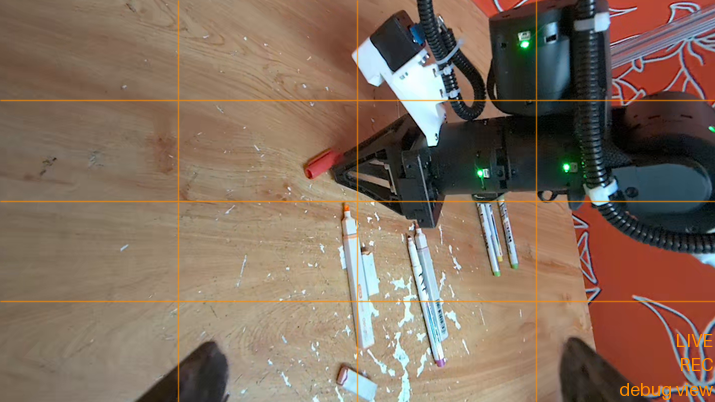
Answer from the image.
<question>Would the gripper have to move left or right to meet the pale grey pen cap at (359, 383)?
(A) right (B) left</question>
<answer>(B) left</answer>
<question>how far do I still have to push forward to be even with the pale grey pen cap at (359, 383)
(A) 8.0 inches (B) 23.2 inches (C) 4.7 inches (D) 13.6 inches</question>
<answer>(C) 4.7 inches</answer>
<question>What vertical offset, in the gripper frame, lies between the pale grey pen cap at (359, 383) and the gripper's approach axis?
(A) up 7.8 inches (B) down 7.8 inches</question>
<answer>(B) down 7.8 inches</answer>
